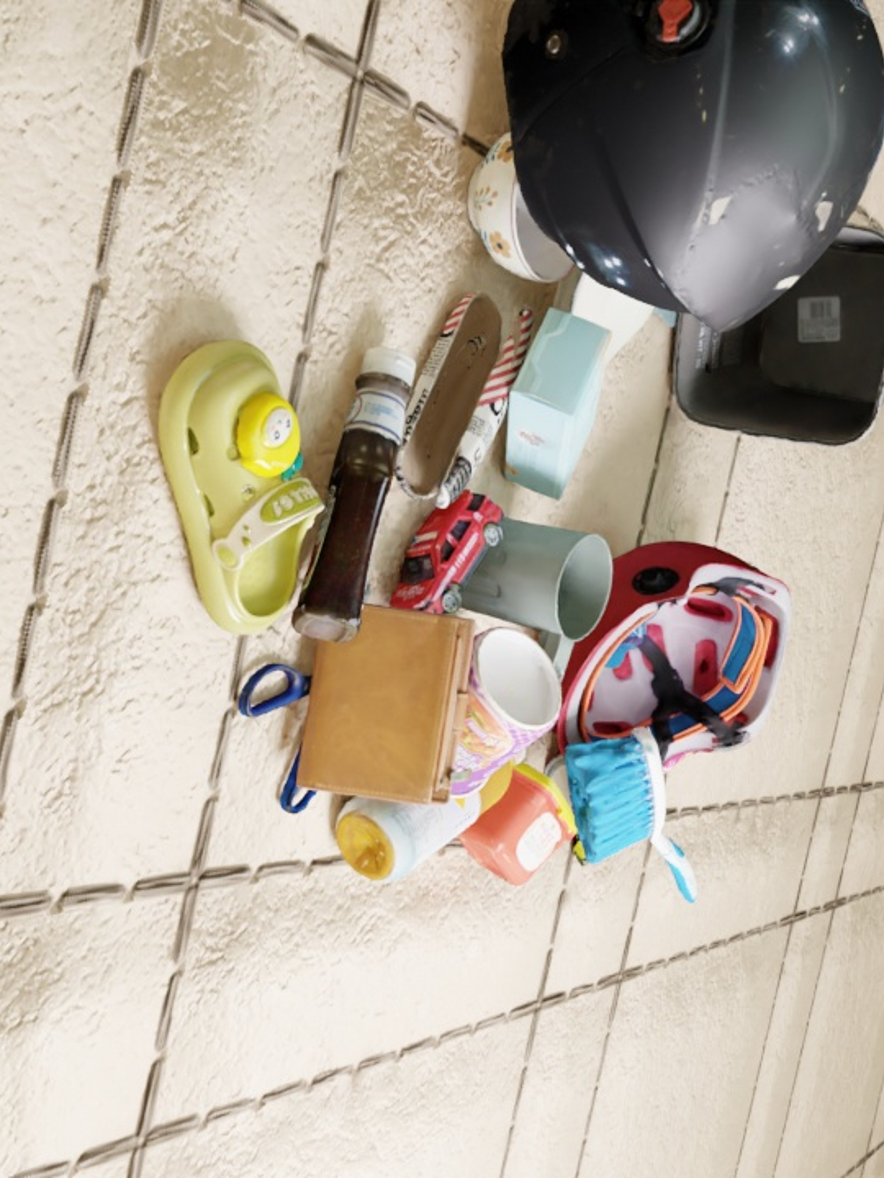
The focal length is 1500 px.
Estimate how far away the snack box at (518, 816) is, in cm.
124.7
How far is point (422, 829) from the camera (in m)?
1.114
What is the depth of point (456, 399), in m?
1.045
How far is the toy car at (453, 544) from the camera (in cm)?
110.1
